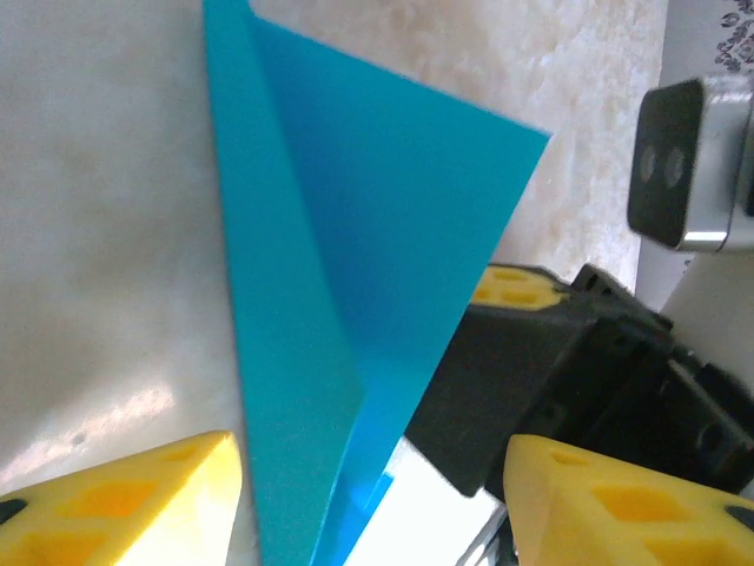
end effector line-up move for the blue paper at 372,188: Left by 0.0 centimeters / up by 4.6 centimeters.
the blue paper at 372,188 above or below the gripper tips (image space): Above.
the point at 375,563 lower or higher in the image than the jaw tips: Lower.
